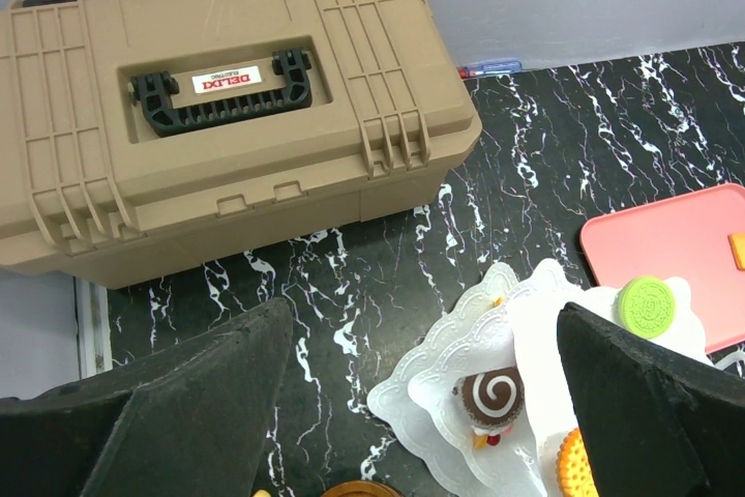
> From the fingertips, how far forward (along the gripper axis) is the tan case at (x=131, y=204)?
It's 17.9 centimeters.
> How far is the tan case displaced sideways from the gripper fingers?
Close to 24.0 centimeters left.
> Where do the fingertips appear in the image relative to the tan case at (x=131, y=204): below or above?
The fingertips appear below the tan case at (x=131, y=204) in the image.
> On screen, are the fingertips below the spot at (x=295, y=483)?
No.
